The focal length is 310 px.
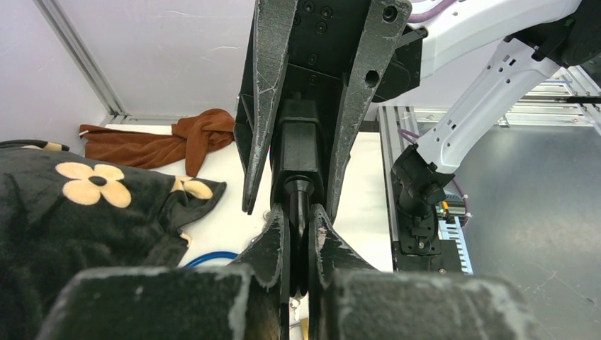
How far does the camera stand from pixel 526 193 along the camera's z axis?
0.61 metres

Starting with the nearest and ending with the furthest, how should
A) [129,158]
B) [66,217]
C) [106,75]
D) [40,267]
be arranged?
[40,267] < [66,217] < [129,158] < [106,75]

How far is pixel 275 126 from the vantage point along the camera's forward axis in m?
0.15

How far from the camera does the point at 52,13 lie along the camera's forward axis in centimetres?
64.2

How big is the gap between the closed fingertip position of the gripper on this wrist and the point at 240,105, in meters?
0.08

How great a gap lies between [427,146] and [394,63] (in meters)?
0.24

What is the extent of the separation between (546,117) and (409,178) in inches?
20.55

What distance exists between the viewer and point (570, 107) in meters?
0.78

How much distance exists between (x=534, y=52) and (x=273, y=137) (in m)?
0.36

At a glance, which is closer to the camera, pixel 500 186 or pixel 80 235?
pixel 80 235

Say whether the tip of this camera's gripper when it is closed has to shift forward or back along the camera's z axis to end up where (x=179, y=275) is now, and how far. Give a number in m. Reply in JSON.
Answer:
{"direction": "back", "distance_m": 0.114}

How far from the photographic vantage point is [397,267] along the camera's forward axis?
52.4 centimetres

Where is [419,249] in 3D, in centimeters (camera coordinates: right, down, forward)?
(20.0, 13.6, 53.2)

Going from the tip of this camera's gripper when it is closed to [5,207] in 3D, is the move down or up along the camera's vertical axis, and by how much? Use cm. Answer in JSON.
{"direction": "down", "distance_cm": 2.7}

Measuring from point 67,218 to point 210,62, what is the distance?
455mm

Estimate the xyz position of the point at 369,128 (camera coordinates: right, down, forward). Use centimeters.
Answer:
(16.1, -10.7, 77.0)

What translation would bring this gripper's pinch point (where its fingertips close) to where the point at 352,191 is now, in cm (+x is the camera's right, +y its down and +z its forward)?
(9.9, 2.3, 48.0)

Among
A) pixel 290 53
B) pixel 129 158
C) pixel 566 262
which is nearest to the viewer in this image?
pixel 290 53

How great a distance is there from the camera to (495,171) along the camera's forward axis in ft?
2.13

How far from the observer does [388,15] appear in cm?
15.4

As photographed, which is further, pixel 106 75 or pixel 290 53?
pixel 106 75

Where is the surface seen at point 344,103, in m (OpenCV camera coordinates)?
(0.020, -0.035, 0.155)

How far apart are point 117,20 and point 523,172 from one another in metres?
0.93

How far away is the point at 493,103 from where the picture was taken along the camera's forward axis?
0.40 meters

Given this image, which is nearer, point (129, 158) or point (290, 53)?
point (290, 53)

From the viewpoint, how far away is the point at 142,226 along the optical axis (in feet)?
1.69

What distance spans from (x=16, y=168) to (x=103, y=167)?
104mm
